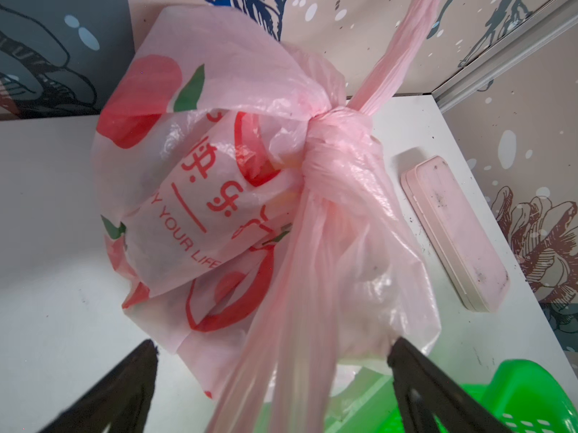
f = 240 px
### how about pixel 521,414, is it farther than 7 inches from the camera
yes

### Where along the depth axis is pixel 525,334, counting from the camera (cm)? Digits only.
40.1

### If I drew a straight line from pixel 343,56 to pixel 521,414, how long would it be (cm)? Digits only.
38.0

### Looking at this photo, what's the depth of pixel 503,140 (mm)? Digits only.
481

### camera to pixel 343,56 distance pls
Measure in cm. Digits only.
30.0

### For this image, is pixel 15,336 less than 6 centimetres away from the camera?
no

